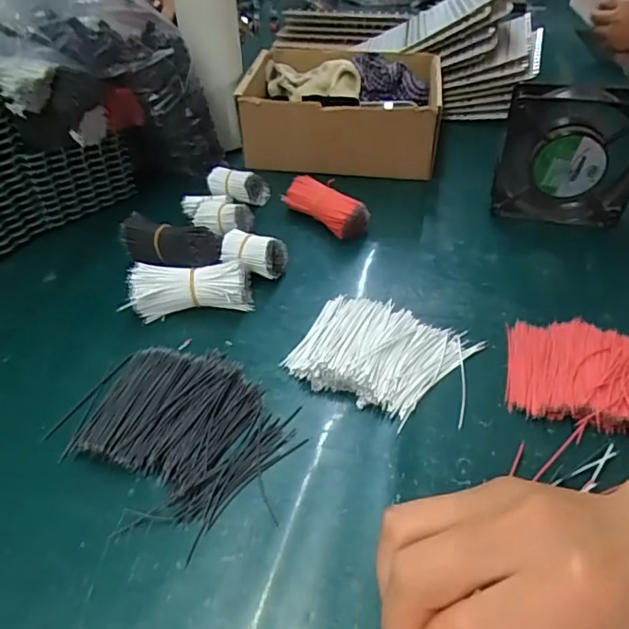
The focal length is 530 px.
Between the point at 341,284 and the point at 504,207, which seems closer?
the point at 341,284

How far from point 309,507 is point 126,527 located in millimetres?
100

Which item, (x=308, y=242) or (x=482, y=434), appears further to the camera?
(x=308, y=242)

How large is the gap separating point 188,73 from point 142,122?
64 millimetres

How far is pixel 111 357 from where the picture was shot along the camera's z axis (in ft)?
1.269

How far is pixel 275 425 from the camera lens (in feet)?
1.121

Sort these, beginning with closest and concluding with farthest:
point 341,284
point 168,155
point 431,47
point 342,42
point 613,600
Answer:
point 613,600
point 341,284
point 168,155
point 431,47
point 342,42

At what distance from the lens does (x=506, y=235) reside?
51.6 centimetres

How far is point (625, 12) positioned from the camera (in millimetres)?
864

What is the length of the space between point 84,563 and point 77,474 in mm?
56

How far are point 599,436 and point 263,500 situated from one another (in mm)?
212

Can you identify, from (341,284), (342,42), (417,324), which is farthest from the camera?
(342,42)

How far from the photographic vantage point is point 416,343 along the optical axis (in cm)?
38.9

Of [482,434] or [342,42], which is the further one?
[342,42]

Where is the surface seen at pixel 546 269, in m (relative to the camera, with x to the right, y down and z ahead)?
(0.205, -0.039, 0.471)

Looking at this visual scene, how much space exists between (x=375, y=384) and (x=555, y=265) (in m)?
0.235

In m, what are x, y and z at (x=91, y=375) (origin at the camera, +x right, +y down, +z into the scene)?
(-0.155, 0.042, 0.370)

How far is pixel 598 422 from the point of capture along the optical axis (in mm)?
336

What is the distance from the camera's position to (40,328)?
40.6cm

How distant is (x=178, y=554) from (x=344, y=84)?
0.529m

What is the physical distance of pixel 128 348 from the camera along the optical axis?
0.393m

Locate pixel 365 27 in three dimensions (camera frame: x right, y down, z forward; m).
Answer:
(0.088, -0.490, 0.909)

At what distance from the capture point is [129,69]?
0.452m
